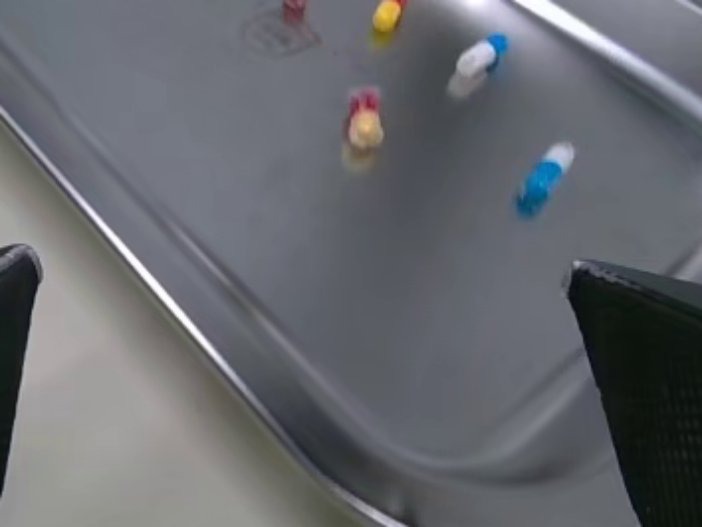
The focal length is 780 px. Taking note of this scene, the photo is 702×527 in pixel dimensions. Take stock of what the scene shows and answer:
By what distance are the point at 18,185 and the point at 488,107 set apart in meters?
0.15

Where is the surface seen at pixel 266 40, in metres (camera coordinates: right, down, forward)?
(-0.027, -0.072, 0.246)

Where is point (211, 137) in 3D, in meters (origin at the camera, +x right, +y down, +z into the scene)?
(-0.039, -0.035, 0.213)

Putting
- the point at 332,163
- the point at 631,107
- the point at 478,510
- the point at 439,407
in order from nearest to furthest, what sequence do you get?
the point at 478,510 → the point at 439,407 → the point at 332,163 → the point at 631,107

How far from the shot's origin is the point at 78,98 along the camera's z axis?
20.7cm

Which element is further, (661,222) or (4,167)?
(661,222)

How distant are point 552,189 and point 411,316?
0.06 m

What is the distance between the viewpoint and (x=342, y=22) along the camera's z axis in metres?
0.26

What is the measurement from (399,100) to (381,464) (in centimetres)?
13.4

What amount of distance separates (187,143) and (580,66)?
14.7 centimetres

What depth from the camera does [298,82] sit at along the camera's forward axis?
0.24 m

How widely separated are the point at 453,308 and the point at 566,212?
0.181ft

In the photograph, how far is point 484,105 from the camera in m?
0.25

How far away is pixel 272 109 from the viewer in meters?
0.23

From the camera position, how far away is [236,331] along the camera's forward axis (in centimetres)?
15.3

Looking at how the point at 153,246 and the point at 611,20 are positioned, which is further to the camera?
the point at 611,20

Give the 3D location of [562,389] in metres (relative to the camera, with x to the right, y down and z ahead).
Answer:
(0.048, 0.029, 0.187)

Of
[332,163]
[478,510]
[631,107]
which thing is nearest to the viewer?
[478,510]

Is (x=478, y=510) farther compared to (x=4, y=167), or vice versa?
(x=4, y=167)

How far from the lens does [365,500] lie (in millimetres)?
136

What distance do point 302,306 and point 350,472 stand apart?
0.179ft

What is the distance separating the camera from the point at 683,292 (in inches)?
3.51

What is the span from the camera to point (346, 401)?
174 mm
